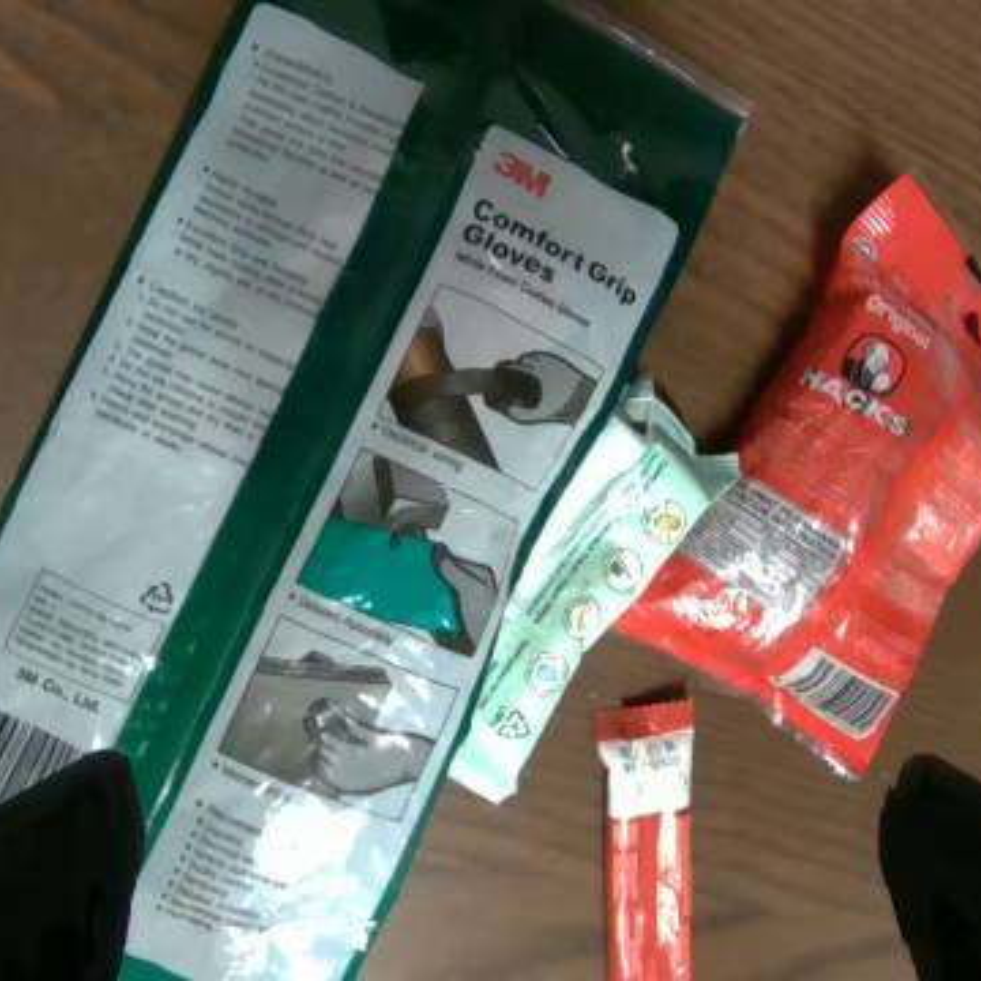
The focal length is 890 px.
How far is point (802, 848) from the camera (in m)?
0.32
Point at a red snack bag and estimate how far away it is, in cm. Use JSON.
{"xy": [908, 431], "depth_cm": 26.2}
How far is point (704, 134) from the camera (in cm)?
25.4
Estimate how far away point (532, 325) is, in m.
0.23
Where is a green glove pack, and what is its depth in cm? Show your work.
Pixel: (423, 213)
Opposite edges: (63, 387), (503, 598)
Span in pixels = √((503 − 63)² + (598 − 387)²) = 488 px
True span ≈ 12.6 cm
Depth = focal length × true span / span in pixels = 890 × 12.6 / 488 = 23.0 cm
